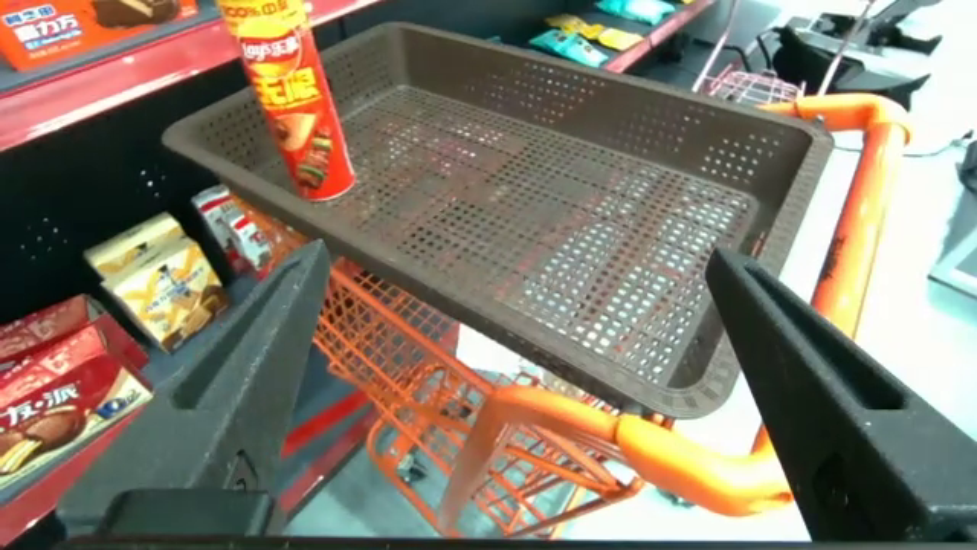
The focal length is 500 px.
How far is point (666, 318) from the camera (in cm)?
40.7
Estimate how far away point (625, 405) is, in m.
0.28
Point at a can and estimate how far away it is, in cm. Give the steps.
Position in the image: (290, 100)
Endpoints: (262, 105), (325, 79)
Size in pixels = √((325 − 262)² + (105 − 79)²) = 68 px
Physical size ≈ 6.0 cm
Depth = focal length × physical size ÷ size in pixels = 500 × 6.0 ÷ 68 = 44.1 cm
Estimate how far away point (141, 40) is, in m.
0.48
